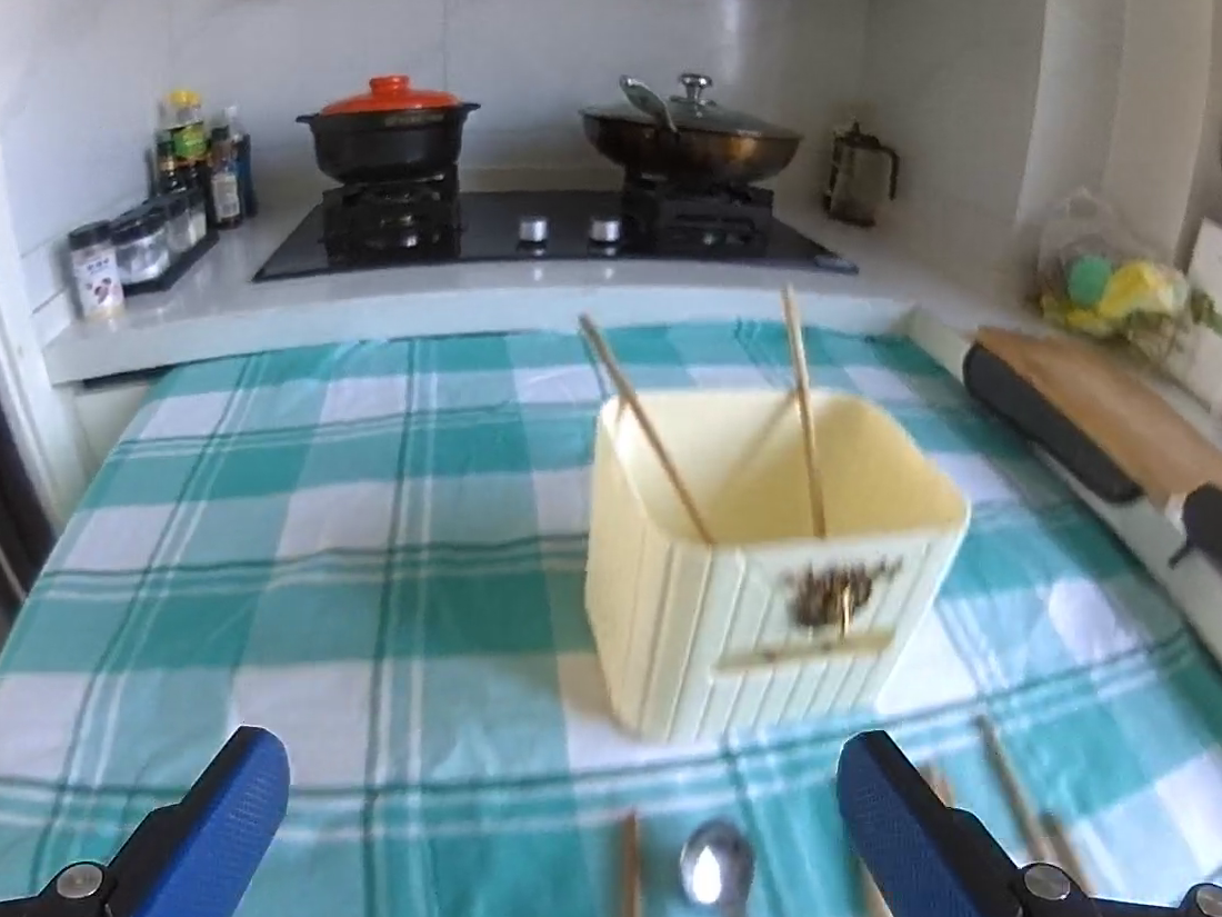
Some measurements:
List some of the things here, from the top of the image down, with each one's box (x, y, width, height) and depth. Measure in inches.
black pot: [298, 103, 182, 82]; 29.2 in
black gas stove: [256, 173, 601, 108]; 32.3 in
spice jar: [177, 182, 30, 68]; 31.2 in
spice jar: [110, 203, 62, 85]; 26.1 in
spice jar: [68, 220, 56, 98]; 23.7 in
cream plastic container: [587, 391, 383, 349]; 10.9 in

